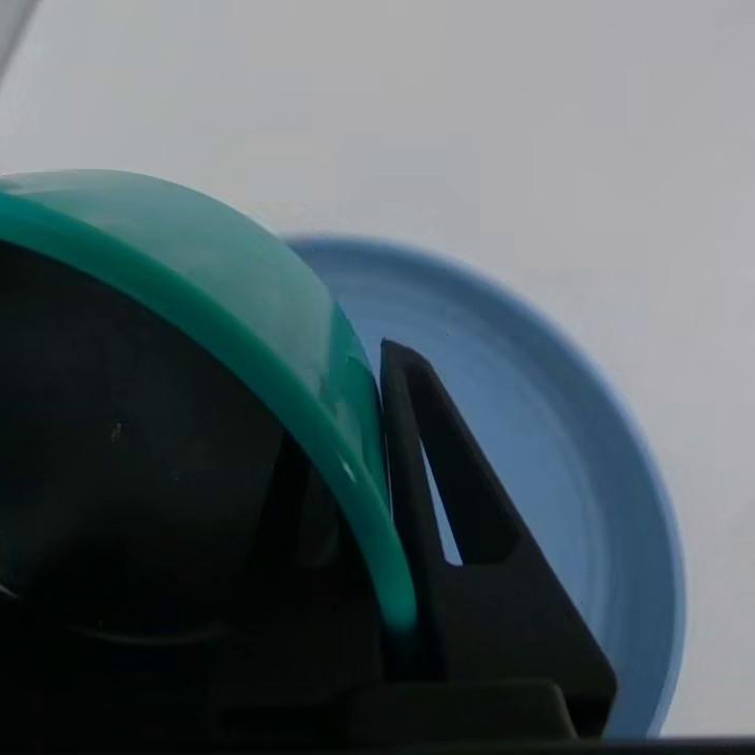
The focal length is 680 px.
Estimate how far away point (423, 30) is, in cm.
21.3
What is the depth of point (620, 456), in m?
0.188
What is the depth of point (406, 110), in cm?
21.6
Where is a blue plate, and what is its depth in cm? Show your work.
Position in the image: (543, 412)
Edge pixels: (408, 250), (678, 669)
Apparent size = sqrt((678 - 408)^2 + (669 - 250)^2) = 498 px
Real size: about 13.6 cm
Depth = focal length * real size / apparent size = 680 * 13.6 / 498 = 18.6 cm
